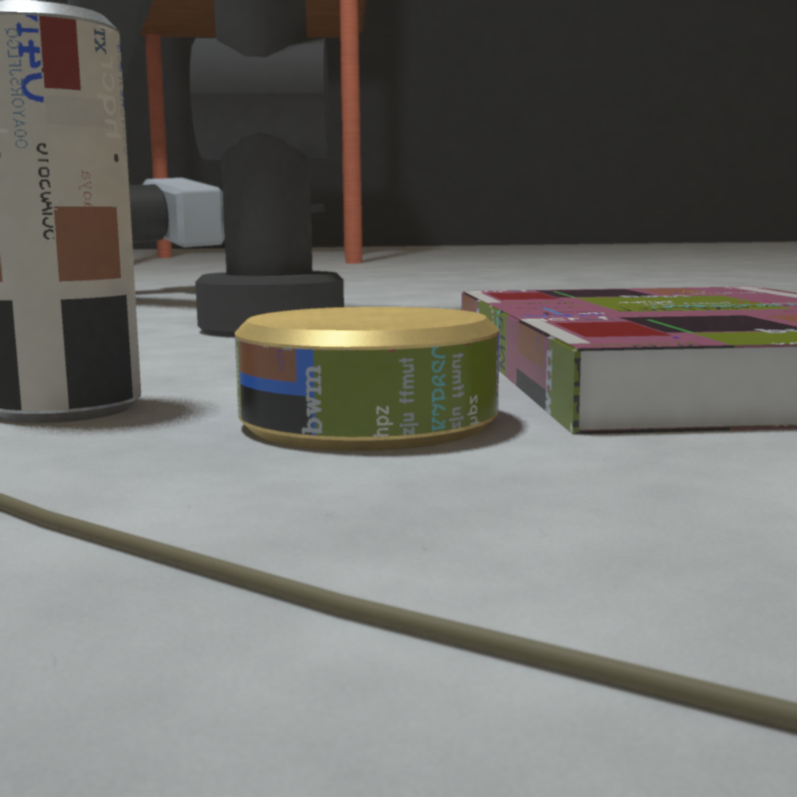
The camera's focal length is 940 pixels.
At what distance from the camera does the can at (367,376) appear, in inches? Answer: 10
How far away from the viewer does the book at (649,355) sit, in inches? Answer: 11
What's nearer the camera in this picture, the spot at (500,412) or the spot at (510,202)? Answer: spot at (500,412)
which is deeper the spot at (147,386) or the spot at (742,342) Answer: spot at (147,386)
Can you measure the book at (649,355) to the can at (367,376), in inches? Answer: 4
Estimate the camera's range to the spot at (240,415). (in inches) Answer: 12
